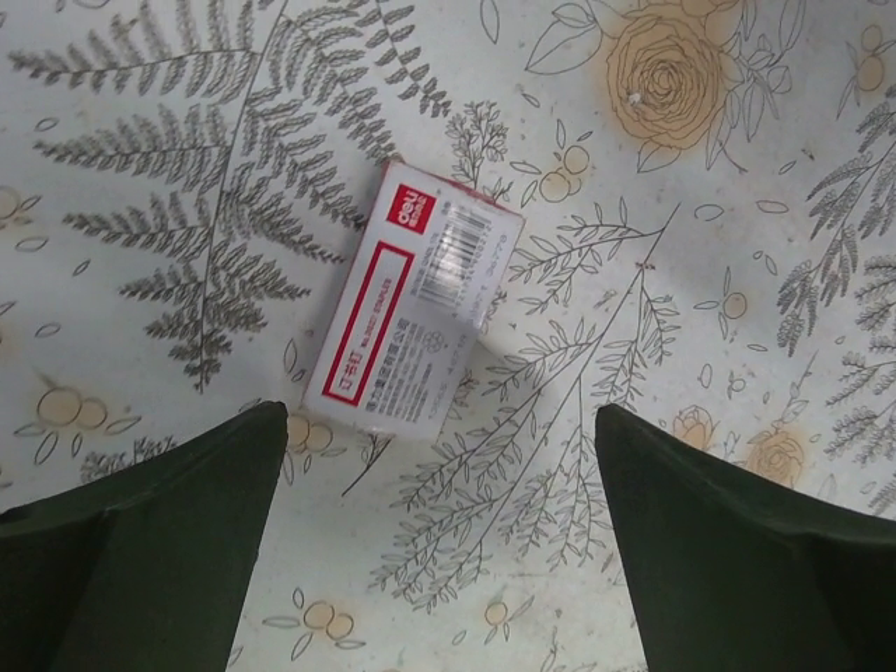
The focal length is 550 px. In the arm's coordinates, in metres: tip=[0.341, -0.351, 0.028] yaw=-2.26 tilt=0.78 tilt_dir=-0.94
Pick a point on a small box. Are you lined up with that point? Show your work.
Small box: pixel (437, 245)
Going straight down, the gripper lands at: (436, 409)
Offset right in the picture: about -0.001 m
Offset up in the picture: about 0.045 m
Picture right, in the arm's axes = (cos(yaw), sin(yaw)) = (cos(-2.26), sin(-2.26)) = (-0.636, -0.772)
Picture up, in the arm's axes = (-sin(yaw), cos(yaw)) = (0.772, -0.636)
Move = offset right * picture right + offset up * picture up = -0.001 * (-0.636, -0.772) + 0.045 * (0.772, -0.636) = (0.035, -0.028) m
New position = tip + move = (0.341, -0.351) + (0.035, -0.028) = (0.376, -0.379) m
Length of the move = sqrt(0.035^2 + (-0.028)^2) = 0.045 m
Lined up (within 0.02 m)? 0.045 >= 0.02, so no
